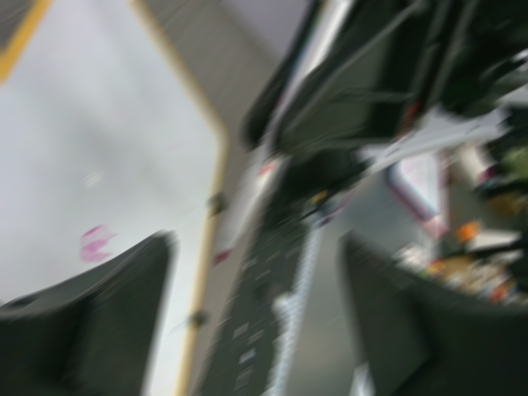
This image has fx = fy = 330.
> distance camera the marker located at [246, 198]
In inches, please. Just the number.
5.5
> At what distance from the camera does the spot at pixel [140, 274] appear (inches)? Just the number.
4.1
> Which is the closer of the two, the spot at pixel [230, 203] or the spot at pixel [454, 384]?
spot at pixel [454, 384]
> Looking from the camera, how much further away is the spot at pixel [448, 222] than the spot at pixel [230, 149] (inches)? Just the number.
112.0
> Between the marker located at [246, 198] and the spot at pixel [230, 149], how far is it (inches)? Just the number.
15.7
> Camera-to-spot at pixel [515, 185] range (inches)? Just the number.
169.9
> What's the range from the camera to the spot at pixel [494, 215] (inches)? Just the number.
181.5
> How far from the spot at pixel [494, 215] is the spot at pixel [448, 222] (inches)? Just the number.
71.9
